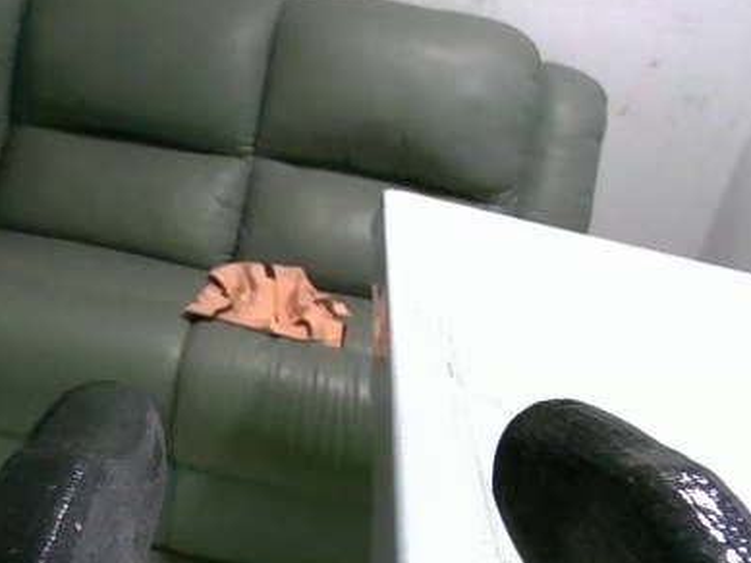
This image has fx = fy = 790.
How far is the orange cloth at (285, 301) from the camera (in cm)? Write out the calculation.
True size ≈ 24.1 cm
Opposite edges: (205, 283), (348, 315)
Size in the image = √((348 − 205)² + (315 − 283)²) = 147 px
Distance from the camera = focal length × true size ÷ size in the image = 790 × 24.1 ÷ 147 = 129.5 cm
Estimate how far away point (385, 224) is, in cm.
67.7
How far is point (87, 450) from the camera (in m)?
0.078
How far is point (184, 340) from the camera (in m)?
1.093
